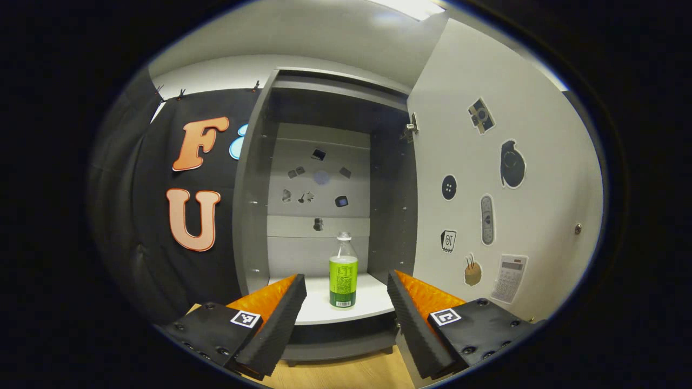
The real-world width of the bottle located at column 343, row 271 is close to 0.060 metres.
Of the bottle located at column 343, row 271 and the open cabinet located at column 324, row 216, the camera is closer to the bottle.
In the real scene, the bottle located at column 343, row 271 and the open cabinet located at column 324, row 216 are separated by 0.277 metres, point to point.
